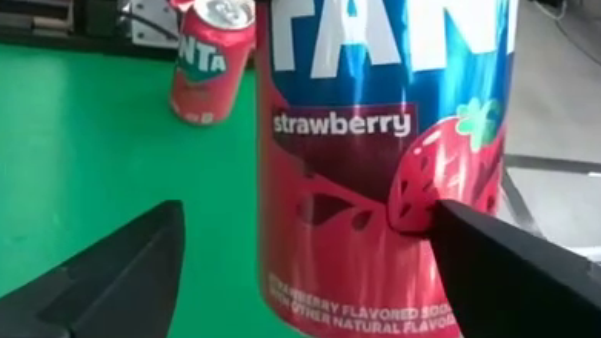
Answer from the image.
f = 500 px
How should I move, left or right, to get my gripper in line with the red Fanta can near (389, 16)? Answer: right
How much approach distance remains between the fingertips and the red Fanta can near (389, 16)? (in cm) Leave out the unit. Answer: 0.8
